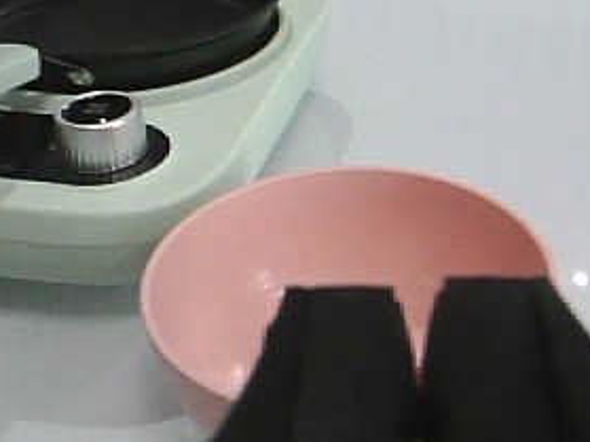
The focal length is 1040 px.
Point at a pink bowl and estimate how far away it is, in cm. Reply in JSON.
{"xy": [402, 231], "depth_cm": 38.9}
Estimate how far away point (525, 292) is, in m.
0.11
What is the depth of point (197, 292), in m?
0.35
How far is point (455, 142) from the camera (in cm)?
53.4
